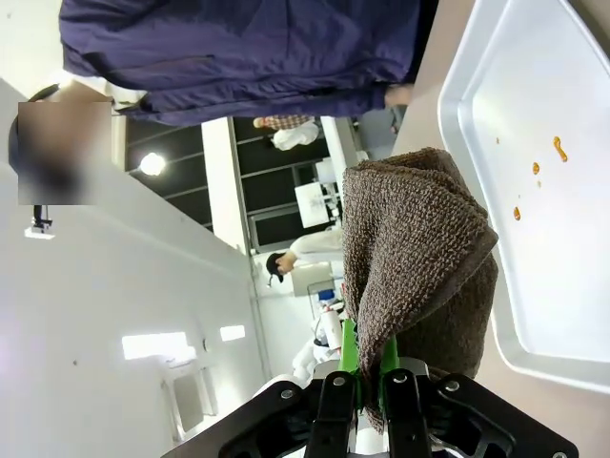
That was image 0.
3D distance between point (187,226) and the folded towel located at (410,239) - 395.8 cm
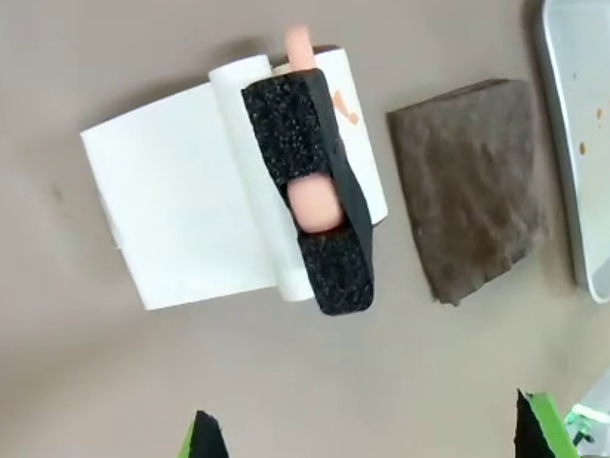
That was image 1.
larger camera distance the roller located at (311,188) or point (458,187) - Point (458,187)
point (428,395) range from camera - 42.8 cm
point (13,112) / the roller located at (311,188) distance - 17.7 cm
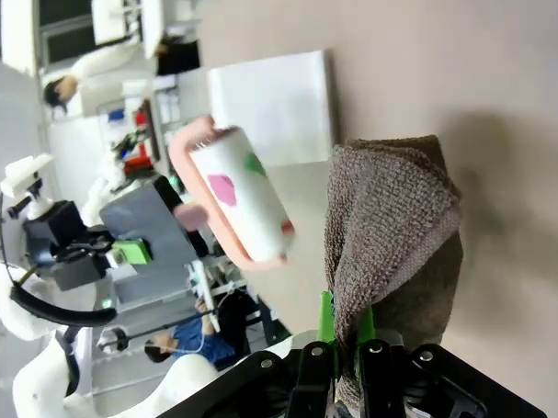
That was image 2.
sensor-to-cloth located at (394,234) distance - 11.2 cm
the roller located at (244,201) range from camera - 23.0 cm
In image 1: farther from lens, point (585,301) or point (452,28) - Point (585,301)
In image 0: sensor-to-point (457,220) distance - 10.5 cm
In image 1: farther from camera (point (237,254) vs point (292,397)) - Point (292,397)
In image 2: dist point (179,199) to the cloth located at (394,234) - 19.2 cm
